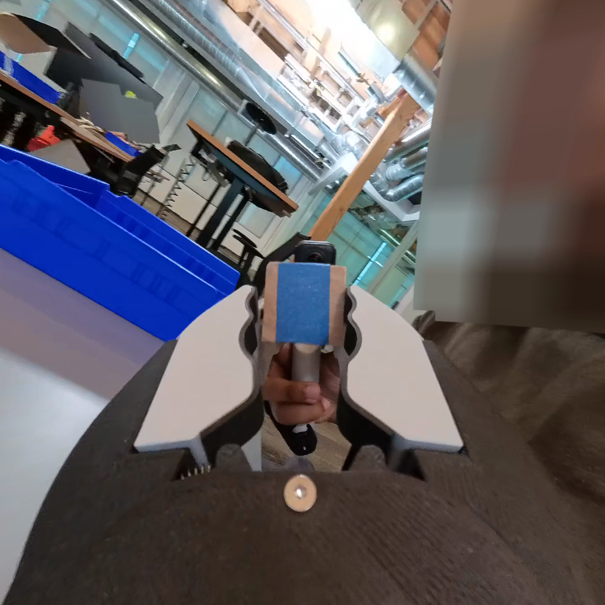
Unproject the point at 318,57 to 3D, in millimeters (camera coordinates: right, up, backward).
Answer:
(202, 3164, -3595)

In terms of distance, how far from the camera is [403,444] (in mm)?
62

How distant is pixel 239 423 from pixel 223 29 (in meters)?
5.42

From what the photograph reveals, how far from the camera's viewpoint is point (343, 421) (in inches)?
2.96

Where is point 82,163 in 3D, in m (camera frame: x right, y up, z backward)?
(-2.043, 1.284, -2.563)

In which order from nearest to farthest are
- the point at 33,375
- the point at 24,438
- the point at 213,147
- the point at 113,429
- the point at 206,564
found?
the point at 206,564 < the point at 113,429 < the point at 24,438 < the point at 33,375 < the point at 213,147

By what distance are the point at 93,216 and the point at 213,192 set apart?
3139 mm

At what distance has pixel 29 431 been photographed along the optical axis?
175 millimetres

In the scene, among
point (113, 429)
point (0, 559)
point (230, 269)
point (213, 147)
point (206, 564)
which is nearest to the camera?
point (206, 564)

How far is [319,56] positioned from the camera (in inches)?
130.56

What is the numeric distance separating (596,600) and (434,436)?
0.563ft

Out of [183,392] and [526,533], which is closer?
[526,533]

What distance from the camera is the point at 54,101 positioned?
2169 millimetres

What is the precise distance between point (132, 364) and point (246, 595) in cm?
30.4

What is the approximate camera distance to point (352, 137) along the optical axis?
3852 millimetres

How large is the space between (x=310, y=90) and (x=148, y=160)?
272.7 cm

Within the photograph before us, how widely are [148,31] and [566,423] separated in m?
7.71

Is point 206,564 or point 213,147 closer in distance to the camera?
point 206,564

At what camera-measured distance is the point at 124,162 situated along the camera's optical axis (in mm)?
3068

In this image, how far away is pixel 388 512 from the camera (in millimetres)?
47

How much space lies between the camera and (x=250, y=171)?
5.218ft

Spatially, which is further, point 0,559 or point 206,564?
point 0,559

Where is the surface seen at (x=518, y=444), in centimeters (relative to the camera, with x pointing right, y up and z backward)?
(5.0, -3.3, -6.1)
